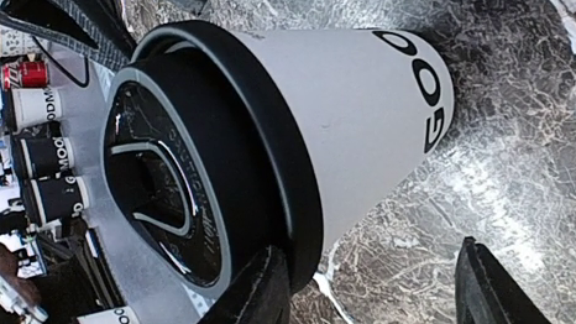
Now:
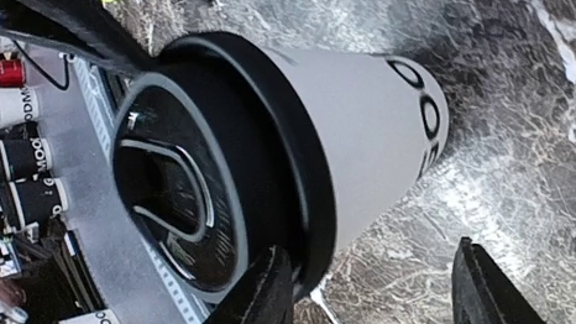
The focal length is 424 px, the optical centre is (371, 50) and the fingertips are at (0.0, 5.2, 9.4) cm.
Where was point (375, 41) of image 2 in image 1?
[378, 21]
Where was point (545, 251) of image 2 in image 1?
[555, 238]
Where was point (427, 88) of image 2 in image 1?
[420, 53]
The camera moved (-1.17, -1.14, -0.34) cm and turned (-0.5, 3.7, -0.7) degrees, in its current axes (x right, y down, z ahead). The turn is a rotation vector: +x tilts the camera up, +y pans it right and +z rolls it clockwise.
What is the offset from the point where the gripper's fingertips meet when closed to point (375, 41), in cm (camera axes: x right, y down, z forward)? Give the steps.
In image 1: (378, 21)
Lens distortion: small
Without the rotation = (378, 21) rotated by (0.5, -3.7, 0.7) degrees = (351, 17)
Shift in x = 351 - 375 = -24 px
Pixels from centre = 351 - 371 = -20 px
Depth = (focal length * move right - pixels from centre * move ahead) / shift = (424 * (-1.17) - (-20) * (-0.34)) / (-24) = (-496.08 - 6.8) / (-24) = -502.88 / (-24) = 21.0 cm
Right of the camera = (x - centre x) * depth / focal length = (375 - 371) * 21.0 / 424 = 0.2 cm
Down from the camera = (y - centre y) * depth / focal length = (41 - 50) * 21.0 / 424 = -0.4 cm
From the fingertips = (right, down, depth) - fingertips = (0.2, -0.4, 21.0) - (0.0, 5.2, 9.4) = (0.2, -5.6, 11.6) cm
Is that point where the fingertips would close? no
